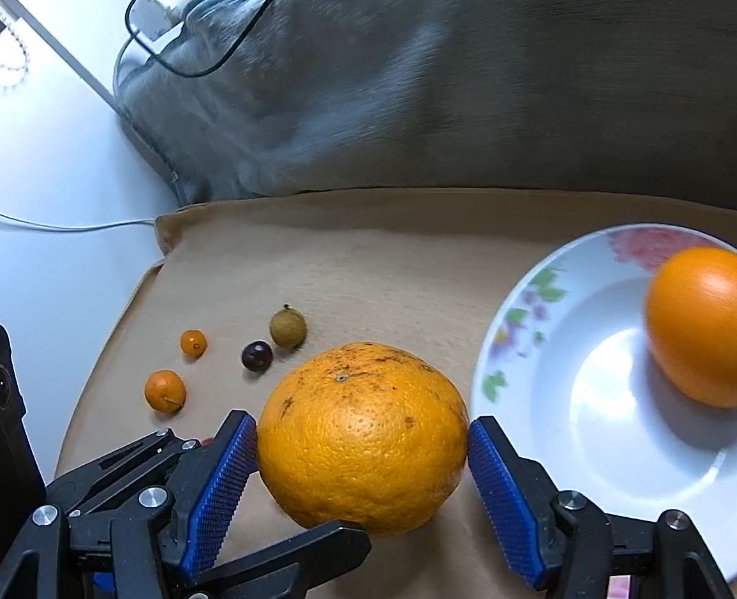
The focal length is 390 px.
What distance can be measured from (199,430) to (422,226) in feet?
0.762

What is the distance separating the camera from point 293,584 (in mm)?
78

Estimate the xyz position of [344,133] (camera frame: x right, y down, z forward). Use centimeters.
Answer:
(-1.5, -10.9, 24.2)

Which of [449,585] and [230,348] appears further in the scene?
[230,348]

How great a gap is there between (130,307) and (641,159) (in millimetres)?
526

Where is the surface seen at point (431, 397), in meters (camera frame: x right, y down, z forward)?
(0.018, 0.028, 0.111)

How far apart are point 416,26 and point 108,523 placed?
0.744ft

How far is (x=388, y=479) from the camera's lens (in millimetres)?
95

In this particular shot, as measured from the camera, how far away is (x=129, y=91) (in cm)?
32.9

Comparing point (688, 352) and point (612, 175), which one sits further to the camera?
point (612, 175)

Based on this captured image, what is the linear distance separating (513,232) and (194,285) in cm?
31.7

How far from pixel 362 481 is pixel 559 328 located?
0.441 ft

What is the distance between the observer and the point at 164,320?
384mm

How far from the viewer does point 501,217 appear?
0.790 feet

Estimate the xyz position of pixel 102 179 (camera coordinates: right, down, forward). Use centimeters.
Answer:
(-31.5, -14.9, 37.6)

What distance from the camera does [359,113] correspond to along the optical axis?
225mm

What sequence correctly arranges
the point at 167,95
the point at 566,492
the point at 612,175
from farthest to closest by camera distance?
the point at 167,95 → the point at 612,175 → the point at 566,492

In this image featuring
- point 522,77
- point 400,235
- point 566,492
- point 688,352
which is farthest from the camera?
point 400,235

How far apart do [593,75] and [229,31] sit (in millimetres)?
223

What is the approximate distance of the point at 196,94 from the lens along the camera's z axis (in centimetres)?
28.4

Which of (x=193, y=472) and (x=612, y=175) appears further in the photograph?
(x=612, y=175)

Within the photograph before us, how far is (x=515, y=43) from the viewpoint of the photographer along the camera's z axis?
0.145 m

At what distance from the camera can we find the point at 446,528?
0.167 meters
